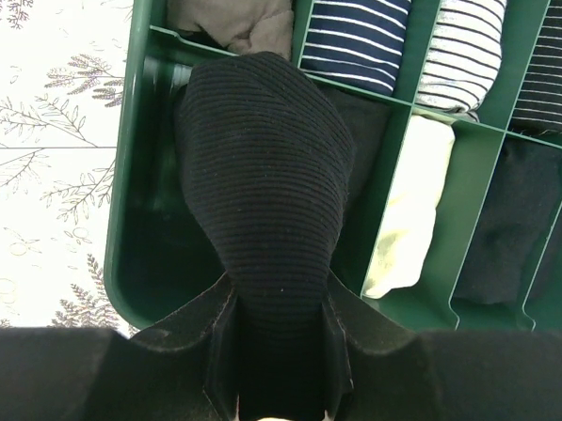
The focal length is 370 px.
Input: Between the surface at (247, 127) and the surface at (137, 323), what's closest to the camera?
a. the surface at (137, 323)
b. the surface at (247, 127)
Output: b
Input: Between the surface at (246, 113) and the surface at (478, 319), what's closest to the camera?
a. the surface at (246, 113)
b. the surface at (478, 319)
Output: a
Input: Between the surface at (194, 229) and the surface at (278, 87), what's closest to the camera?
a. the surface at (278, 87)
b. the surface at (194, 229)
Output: a
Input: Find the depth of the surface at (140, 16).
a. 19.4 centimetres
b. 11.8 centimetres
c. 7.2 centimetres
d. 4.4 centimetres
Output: b
